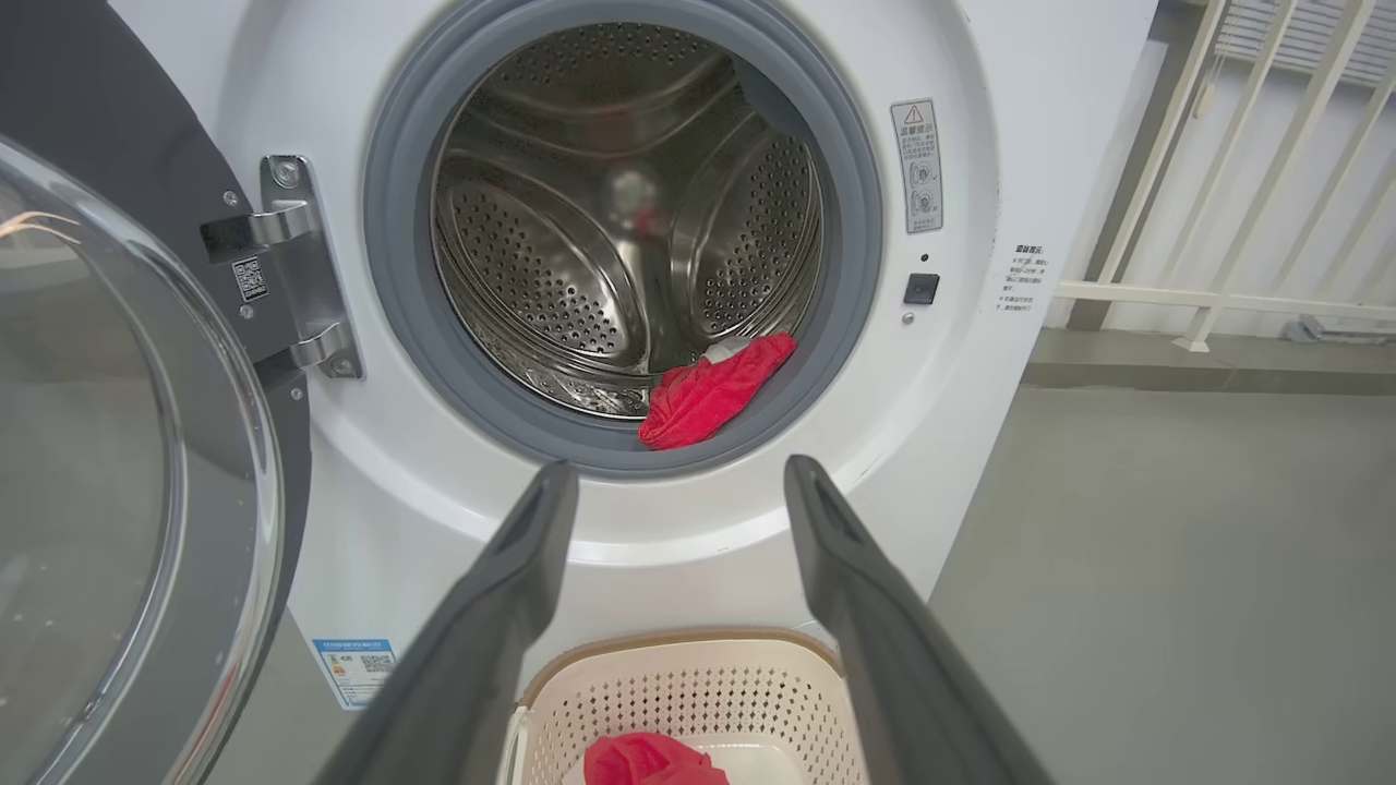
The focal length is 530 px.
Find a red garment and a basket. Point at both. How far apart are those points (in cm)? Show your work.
Red garment: at (637, 759), depth: about 49.4 cm
Basket: at (738, 690), depth: about 54.1 cm
Offset in the image plane: about 10.7 cm
Depth offset = 54.1 - 49.4 = 4.7 cm
Straight-line distance = sqrt(offset in the image plane^2 + depth offset^2) = sqrt(10.7^2 + 4.7^2) = 11.7 cm
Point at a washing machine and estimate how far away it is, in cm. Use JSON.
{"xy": [389, 219], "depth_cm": 32.5}
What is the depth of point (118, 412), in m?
0.21
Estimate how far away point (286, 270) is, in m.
0.31
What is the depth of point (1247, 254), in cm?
138.9
